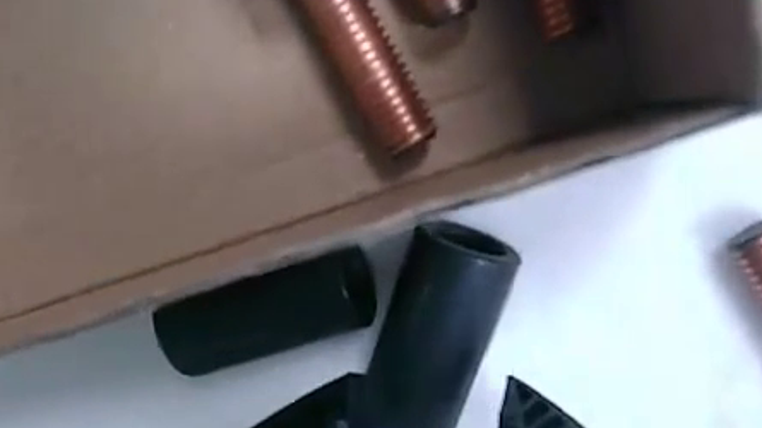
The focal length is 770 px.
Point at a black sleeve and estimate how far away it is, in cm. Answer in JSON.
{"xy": [439, 332], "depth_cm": 12.4}
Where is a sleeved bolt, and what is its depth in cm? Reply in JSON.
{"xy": [351, 36], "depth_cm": 11.8}
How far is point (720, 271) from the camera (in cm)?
12.8
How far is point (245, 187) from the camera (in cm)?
13.6
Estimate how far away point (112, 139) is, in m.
0.139
